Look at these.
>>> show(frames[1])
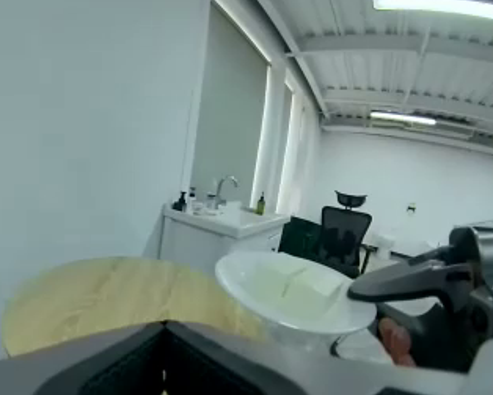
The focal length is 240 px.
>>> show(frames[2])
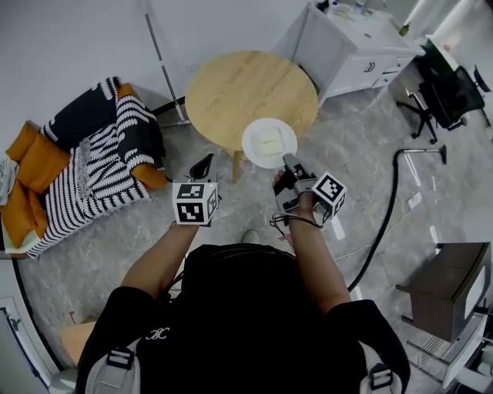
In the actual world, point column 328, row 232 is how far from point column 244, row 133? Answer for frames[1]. 133 centimeters
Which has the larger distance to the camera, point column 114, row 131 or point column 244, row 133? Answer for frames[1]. point column 244, row 133
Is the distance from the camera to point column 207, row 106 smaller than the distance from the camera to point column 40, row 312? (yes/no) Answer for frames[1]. no
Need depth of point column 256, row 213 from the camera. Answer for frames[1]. 201 centimeters
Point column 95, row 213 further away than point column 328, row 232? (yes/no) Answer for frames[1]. no
